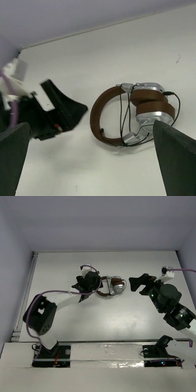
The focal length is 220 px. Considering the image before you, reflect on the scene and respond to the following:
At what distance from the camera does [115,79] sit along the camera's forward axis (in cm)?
59.1

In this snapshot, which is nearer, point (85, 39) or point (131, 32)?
point (131, 32)

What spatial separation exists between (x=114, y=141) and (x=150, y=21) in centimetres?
38.3

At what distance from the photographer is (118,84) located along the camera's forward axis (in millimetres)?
577

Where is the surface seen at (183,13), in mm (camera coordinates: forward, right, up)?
(593, 235, 233)

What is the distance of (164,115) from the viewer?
0.41 meters

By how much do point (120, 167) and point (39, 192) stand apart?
0.719 ft

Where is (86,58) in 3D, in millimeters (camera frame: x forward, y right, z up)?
(696, -38, 127)

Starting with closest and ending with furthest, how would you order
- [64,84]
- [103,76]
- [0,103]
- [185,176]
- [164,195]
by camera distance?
[185,176] → [0,103] → [164,195] → [103,76] → [64,84]

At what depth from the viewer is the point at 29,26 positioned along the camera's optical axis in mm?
831

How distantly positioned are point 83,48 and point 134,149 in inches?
16.03

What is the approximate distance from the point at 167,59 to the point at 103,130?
0.782 feet

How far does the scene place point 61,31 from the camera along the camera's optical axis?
820mm

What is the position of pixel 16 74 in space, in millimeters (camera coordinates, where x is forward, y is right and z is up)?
(370, -140, 40)

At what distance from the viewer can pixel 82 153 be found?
52.3 centimetres

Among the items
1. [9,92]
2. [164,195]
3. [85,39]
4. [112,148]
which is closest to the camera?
[9,92]

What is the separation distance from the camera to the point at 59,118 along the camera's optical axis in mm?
387

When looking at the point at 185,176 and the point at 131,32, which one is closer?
the point at 185,176

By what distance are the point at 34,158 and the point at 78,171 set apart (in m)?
0.16

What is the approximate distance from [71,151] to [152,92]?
0.25 meters

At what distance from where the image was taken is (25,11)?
76.9cm

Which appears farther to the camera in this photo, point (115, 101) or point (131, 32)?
point (131, 32)

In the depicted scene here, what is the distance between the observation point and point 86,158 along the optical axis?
51.1 cm
